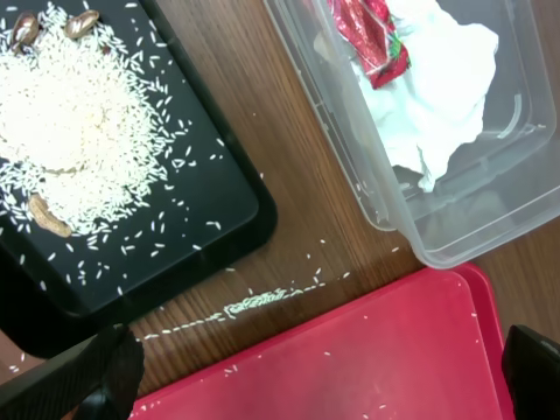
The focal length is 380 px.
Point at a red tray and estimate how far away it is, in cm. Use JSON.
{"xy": [355, 352], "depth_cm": 34.2}
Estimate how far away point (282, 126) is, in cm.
28.5
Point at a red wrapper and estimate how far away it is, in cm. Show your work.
Position in the image: (369, 34)
Opposite edges: (351, 45), (394, 26)
Span in the image = √((394 - 351)² + (45 - 26)²) = 47 px
Physical span ≈ 2.9 cm
Distance = focal length × physical span / span in the image = 380 × 2.9 / 47 = 23.4 cm
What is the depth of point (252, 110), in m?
0.278
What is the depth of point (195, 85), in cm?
26.4
